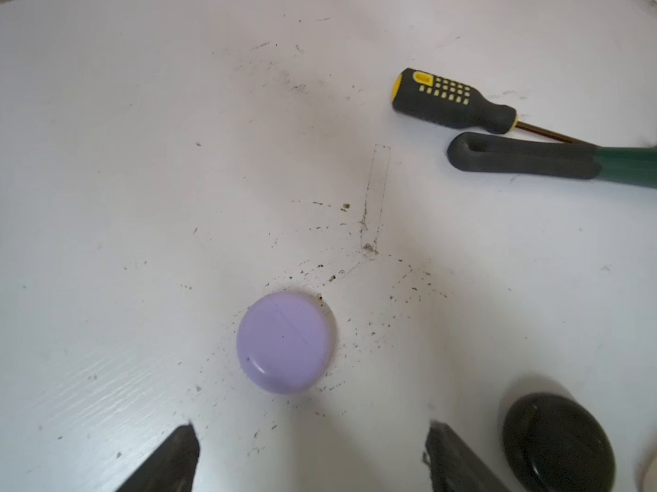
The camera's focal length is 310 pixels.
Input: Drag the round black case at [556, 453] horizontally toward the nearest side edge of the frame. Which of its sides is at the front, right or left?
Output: right
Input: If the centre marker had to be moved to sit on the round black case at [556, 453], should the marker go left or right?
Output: right
